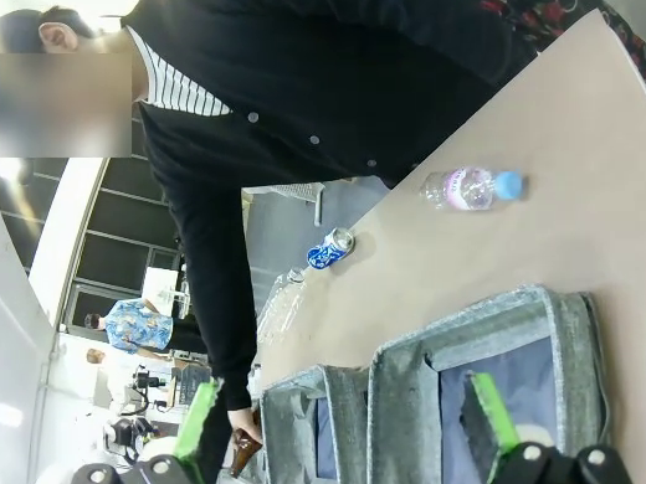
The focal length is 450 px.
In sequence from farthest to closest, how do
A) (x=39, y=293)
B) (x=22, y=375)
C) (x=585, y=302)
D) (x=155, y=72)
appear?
(x=39, y=293), (x=22, y=375), (x=155, y=72), (x=585, y=302)

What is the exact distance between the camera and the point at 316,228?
3339 millimetres

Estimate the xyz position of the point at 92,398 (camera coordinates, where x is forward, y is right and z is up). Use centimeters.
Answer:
(497.3, -298.4, -198.7)

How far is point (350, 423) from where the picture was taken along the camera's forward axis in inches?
23.40

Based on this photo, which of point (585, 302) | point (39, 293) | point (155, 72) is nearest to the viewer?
point (585, 302)

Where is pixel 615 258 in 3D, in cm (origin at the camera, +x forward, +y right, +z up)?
(35.1, 27.0, -1.3)

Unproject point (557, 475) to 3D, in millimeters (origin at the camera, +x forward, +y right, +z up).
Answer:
(88, 57, -57)

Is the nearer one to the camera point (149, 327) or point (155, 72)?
point (155, 72)

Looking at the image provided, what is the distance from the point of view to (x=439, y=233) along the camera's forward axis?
0.63 metres

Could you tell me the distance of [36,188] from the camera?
5.16 metres

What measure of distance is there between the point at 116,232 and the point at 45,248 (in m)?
1.05

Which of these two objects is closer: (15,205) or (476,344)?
(476,344)

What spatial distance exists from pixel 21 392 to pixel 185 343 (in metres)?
2.08

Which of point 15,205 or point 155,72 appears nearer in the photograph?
point 155,72

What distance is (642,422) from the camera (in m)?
0.28

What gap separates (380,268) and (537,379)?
1.298 feet

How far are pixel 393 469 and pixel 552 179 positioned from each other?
39.6cm

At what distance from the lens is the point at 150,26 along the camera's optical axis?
0.53 m

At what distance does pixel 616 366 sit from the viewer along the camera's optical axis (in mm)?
322

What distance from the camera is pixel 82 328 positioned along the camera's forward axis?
5270 mm

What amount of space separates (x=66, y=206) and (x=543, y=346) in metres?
6.17

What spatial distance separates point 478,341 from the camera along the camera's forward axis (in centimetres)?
48.5

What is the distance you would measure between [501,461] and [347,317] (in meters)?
0.75
